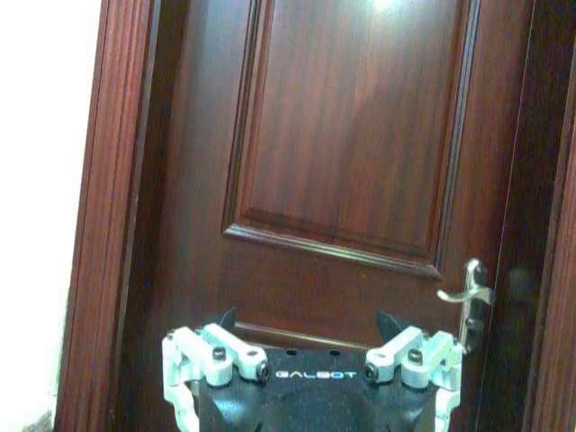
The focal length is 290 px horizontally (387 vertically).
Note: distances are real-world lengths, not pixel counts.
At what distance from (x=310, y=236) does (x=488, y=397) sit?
42.9 centimetres

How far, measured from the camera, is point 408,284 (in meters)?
0.58

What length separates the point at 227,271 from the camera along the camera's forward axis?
552 millimetres

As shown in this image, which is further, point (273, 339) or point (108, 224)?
point (273, 339)

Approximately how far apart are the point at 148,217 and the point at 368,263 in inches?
16.11

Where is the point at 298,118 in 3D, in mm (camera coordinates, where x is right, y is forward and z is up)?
(11, 560, 146)

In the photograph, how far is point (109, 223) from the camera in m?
0.43

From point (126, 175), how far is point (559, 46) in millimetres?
771

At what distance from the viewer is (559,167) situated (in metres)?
0.51

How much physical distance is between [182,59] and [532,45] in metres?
0.69

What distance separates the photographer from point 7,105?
42.7cm

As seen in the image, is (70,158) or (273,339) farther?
(273,339)

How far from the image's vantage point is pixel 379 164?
576mm

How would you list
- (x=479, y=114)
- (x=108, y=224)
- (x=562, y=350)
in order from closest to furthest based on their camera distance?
(x=108, y=224) → (x=562, y=350) → (x=479, y=114)

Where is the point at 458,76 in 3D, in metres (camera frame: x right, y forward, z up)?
(0.337, 0.587, 0.217)

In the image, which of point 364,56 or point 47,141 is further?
point 364,56

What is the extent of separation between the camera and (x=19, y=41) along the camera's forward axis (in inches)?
16.86

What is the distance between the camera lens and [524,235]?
0.55 m

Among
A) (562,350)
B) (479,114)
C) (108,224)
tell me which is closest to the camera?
(108,224)

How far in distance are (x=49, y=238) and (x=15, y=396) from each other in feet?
0.56

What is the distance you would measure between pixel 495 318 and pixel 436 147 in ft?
0.94

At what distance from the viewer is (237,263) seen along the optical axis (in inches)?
21.79

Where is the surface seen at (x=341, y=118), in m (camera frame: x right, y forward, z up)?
(0.096, 0.567, 0.148)
